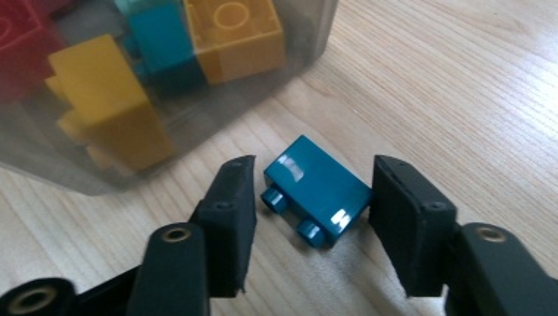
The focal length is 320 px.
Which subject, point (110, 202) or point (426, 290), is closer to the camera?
point (426, 290)

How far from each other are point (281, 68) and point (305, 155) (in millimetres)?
43

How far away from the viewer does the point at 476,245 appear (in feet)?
0.201

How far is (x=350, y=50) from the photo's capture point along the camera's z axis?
144 millimetres

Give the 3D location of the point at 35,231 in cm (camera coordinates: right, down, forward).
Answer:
(-8.5, 2.6, 11.2)

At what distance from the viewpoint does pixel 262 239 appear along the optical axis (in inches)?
4.24

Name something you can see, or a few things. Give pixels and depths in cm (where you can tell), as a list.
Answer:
- clear container [300,56]
- dark teal brick [315,187]: 8.8 cm

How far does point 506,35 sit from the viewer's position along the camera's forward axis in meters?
0.144

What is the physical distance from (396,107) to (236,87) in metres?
0.065

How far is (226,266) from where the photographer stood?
72 millimetres

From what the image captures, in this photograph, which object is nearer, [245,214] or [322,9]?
[245,214]

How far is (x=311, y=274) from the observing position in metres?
0.102

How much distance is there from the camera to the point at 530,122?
124mm

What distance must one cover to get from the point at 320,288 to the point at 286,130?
5.9 cm

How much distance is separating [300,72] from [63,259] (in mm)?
111

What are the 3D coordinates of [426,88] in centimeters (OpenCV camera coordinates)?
(6.3, -2.9, 13.3)

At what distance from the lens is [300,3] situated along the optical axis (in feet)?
0.322

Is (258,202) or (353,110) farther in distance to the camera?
(353,110)
